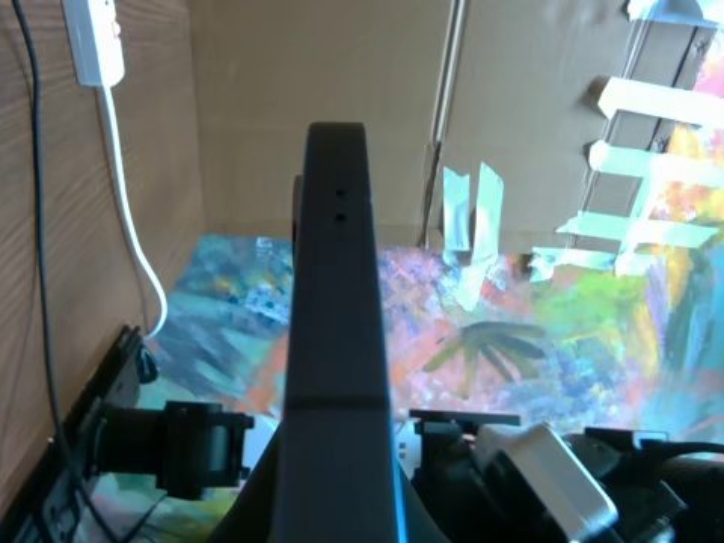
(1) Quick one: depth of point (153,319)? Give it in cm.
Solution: 69.1 cm
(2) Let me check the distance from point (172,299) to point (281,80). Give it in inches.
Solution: 20.9 in
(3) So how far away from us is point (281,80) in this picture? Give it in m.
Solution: 0.838 m
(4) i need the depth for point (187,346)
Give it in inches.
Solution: 44.3 in
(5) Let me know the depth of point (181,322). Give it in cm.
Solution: 109.3 cm
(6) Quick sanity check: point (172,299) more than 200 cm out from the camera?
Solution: no
